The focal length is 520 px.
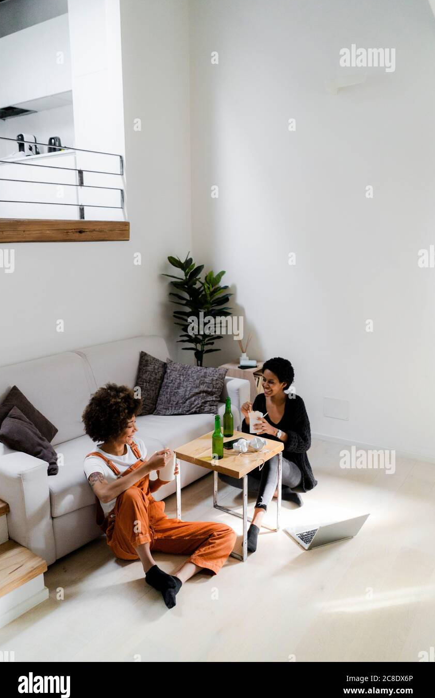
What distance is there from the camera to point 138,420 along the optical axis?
3.34 metres

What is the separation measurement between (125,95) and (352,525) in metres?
3.12

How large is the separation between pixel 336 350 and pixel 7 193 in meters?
2.98

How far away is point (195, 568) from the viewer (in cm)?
233

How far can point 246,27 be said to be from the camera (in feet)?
12.6

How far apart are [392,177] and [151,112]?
1.81m

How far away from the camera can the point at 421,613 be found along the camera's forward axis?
83.2 inches

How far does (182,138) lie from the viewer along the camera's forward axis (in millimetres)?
4198

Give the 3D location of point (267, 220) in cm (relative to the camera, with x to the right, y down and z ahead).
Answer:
(38, -98, 397)

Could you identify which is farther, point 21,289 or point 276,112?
point 276,112

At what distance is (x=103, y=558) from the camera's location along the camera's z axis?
251 centimetres

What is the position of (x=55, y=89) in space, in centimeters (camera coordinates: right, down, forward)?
(-129, -207, 413)

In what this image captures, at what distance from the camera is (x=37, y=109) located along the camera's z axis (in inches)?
189

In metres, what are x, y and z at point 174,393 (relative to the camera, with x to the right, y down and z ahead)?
(-0.28, 0.30, 3.45)

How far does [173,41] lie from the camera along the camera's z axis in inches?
157

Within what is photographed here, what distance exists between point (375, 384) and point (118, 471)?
2062mm

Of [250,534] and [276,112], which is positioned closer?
[250,534]

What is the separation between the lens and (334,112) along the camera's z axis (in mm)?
3538

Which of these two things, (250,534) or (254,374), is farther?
(254,374)

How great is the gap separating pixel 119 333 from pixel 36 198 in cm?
136

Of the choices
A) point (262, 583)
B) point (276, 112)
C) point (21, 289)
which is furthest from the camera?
point (276, 112)

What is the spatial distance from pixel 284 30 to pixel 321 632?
12.2ft

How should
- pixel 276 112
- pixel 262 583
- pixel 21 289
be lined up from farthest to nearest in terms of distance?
pixel 276 112 > pixel 21 289 > pixel 262 583
